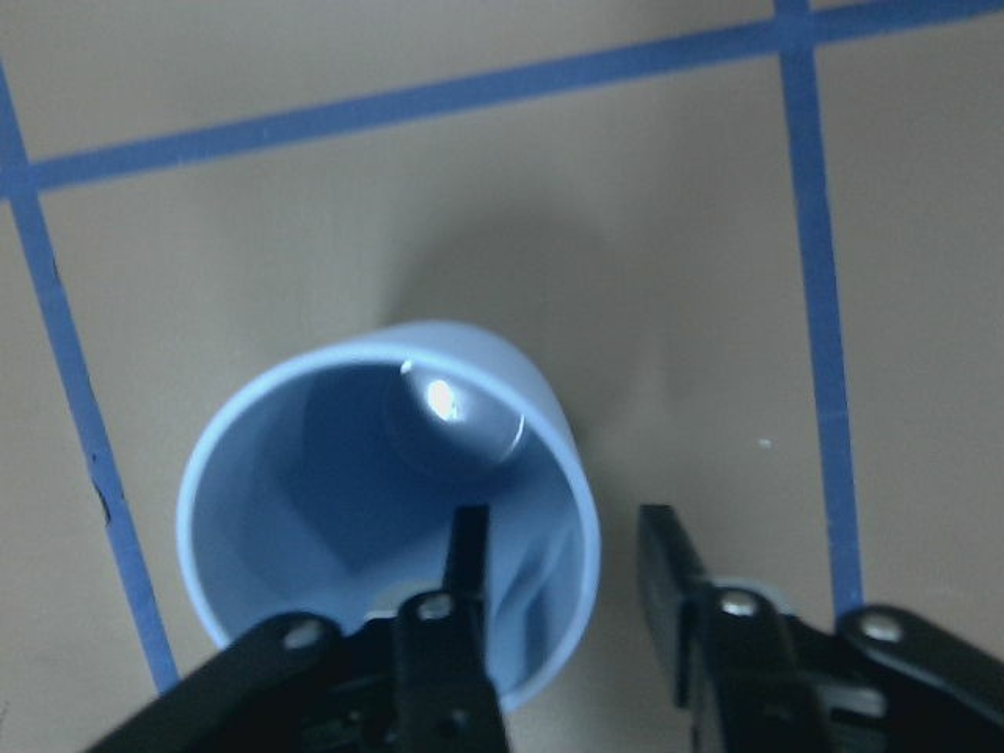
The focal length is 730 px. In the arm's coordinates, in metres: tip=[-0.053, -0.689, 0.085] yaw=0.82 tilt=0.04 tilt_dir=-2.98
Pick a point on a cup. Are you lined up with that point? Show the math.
Cup: pixel (325, 482)
Going straight down, the gripper lands at: (567, 552)
Gap right in the image ≈ -0.064 m
Gap up in the image ≈ 0.004 m
Image right, in the arm's axes = (cos(yaw), sin(yaw)) = (cos(0.82), sin(0.82)) = (0.682, 0.731)
Image up, in the arm's axes = (-sin(yaw), cos(yaw)) = (-0.731, 0.682)
Move = gap right × image right + gap up × image up = -0.064 × (0.682, 0.731) + 0.004 × (-0.731, 0.682) = (-0.047, -0.044) m
New position = tip + move = (-0.053, -0.689) + (-0.047, -0.044) = (-0.100, -0.733) m
Distance to move = √((-0.047)² + (-0.044)²) = 0.064 m
Lined up (within 0.02 m)? 0.064 ≥ 0.02, so no
